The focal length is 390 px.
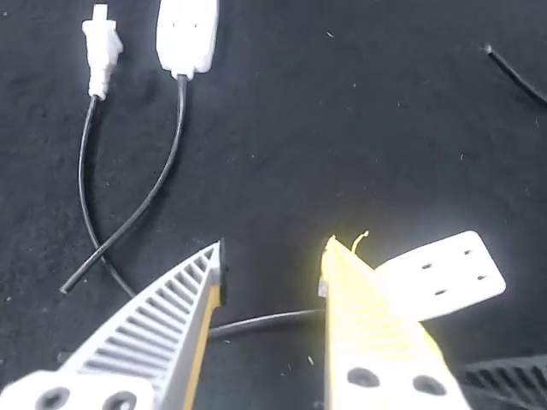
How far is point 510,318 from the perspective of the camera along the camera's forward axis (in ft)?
0.594

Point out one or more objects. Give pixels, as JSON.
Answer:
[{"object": "black cable", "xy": [264, 320]}]

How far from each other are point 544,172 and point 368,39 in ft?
0.435

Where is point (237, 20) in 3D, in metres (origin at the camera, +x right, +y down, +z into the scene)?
(-0.018, -0.120, 0.262)

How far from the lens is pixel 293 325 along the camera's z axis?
17.7cm

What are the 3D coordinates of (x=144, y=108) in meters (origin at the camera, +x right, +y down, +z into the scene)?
(-0.070, -0.053, 0.227)

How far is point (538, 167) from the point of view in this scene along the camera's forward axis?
0.718 ft

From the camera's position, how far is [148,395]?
6.8cm

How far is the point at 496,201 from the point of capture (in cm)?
20.8

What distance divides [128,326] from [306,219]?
0.408 ft

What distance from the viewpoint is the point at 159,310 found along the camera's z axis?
96 mm

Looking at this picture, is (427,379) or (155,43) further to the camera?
(155,43)

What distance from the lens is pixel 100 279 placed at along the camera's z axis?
0.183m

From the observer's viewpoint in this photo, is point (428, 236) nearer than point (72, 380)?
No

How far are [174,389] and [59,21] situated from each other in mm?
261

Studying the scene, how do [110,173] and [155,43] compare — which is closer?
[110,173]

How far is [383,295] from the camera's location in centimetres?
10.0
